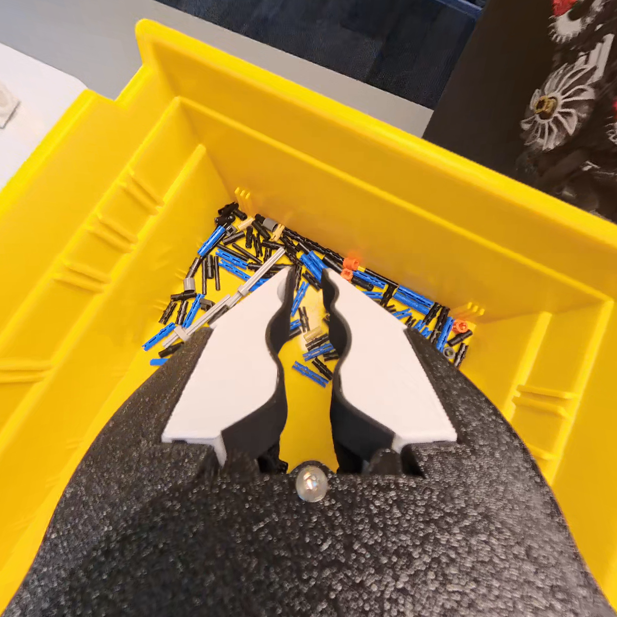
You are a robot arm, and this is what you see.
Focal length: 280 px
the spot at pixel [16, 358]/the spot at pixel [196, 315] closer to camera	the spot at pixel [16, 358]
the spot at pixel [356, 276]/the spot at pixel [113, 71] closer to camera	the spot at pixel [356, 276]
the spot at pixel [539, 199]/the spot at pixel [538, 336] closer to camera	the spot at pixel [539, 199]
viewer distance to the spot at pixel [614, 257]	9.1 cm
